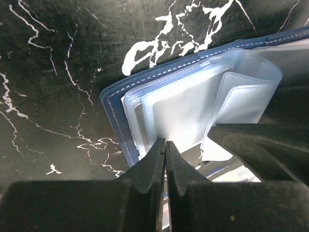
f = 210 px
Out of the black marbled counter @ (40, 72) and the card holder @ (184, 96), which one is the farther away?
the card holder

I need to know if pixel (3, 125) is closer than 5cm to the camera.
no

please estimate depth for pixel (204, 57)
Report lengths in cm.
11.6cm

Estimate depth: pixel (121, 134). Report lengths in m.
0.137m

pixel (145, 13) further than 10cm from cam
no

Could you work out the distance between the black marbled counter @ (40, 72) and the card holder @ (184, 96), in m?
0.073m

